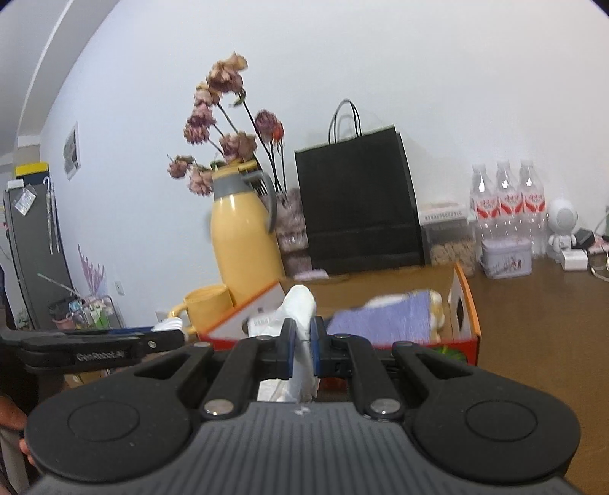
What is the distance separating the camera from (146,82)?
0.952 meters

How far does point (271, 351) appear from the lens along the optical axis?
9.4cm

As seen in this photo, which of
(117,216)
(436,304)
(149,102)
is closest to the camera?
(436,304)

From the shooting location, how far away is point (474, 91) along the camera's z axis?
492 millimetres

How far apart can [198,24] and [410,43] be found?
31.48 inches

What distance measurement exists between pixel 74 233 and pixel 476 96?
2493mm

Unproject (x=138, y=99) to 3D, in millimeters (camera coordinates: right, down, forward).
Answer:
(-755, -709, 998)

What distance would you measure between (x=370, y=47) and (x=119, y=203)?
1323 mm

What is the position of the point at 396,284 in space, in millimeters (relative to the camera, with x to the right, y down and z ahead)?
(151, 48, 446)

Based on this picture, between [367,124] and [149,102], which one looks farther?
[149,102]

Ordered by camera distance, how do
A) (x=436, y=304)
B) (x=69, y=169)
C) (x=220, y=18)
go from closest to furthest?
1. (x=436, y=304)
2. (x=220, y=18)
3. (x=69, y=169)

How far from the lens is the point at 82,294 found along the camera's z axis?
184.2 cm

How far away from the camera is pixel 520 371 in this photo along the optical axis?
218 millimetres

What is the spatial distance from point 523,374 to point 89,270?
2285mm

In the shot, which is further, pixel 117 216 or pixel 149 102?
pixel 117 216

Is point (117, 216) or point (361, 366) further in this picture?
point (117, 216)

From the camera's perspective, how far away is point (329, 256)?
2.141 feet

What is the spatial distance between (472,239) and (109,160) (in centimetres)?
161.8

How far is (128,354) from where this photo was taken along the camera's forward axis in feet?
0.460

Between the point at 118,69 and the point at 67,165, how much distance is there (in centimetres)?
97.1

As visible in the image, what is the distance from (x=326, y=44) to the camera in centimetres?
61.0

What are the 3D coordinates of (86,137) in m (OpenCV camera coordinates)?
(-1.384, -0.747, 1.302)

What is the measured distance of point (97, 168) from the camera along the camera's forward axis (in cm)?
128.3
